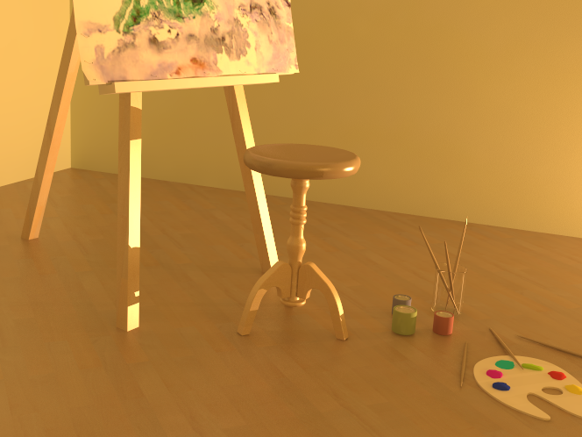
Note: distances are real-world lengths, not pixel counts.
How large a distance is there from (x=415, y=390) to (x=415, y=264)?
1118 millimetres

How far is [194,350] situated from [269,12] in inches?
50.3

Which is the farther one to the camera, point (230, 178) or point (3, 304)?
point (230, 178)

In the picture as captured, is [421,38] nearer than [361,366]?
No

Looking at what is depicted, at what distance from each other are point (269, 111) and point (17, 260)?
5.55ft

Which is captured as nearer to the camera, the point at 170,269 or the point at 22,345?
the point at 22,345

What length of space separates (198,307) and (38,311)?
20.2 inches

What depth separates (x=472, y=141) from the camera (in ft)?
12.5

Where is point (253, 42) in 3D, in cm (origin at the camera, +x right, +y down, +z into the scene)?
(-13, -62, 272)

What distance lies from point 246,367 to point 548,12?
2.32m

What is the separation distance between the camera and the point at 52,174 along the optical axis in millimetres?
3058

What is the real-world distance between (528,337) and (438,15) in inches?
71.1

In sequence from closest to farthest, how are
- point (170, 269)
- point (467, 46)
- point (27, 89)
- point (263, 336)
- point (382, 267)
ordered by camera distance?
point (263, 336) → point (170, 269) → point (382, 267) → point (467, 46) → point (27, 89)

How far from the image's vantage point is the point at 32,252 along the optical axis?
300 centimetres

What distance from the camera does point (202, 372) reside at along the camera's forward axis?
6.88ft

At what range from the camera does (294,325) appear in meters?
2.46

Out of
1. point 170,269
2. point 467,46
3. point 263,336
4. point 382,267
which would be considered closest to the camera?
point 263,336

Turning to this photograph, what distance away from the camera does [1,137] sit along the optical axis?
13.1 ft

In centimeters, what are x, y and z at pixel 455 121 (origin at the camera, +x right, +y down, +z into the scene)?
(79, -47, 380)

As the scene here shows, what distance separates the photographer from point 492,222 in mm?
3850

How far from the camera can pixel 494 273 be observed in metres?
3.12

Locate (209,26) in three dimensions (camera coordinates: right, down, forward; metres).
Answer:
(-0.27, -0.63, 2.53)

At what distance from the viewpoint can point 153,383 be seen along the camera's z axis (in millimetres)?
2018
